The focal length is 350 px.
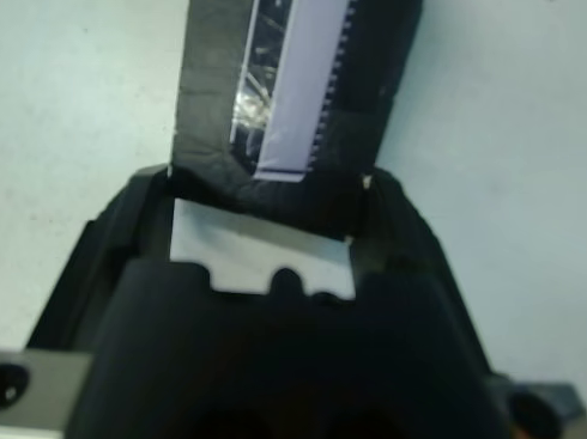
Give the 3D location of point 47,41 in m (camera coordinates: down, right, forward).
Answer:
(-0.073, -0.100, 0.132)

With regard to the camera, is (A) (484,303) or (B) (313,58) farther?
(A) (484,303)

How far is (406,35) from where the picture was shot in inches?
3.65

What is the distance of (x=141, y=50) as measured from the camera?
0.451 feet

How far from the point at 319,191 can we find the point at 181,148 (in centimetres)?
4.3

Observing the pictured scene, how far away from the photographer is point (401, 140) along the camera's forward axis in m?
0.141

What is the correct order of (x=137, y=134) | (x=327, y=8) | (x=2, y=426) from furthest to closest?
1. (x=137, y=134)
2. (x=327, y=8)
3. (x=2, y=426)

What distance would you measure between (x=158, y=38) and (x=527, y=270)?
0.567 feet

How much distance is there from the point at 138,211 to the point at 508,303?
0.137m

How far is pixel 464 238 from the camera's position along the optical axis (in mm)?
142

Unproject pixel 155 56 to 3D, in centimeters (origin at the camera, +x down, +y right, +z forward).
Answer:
(-6.7, -5.7, 13.8)

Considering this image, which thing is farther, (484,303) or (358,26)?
(484,303)

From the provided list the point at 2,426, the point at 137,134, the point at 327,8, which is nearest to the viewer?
the point at 2,426

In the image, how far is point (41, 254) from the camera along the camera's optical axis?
0.131 metres

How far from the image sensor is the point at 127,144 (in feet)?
0.450

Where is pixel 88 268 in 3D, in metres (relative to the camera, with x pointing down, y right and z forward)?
(0.010, -0.042, 0.069)

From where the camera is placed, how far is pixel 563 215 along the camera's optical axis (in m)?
0.146

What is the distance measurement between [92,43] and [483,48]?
15.9 cm

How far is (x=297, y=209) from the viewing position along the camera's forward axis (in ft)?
0.345

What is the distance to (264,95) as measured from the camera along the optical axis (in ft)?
0.315

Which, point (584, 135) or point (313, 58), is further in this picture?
point (584, 135)

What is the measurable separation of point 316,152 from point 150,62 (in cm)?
8.8

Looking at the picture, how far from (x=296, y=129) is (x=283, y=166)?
0.44 inches
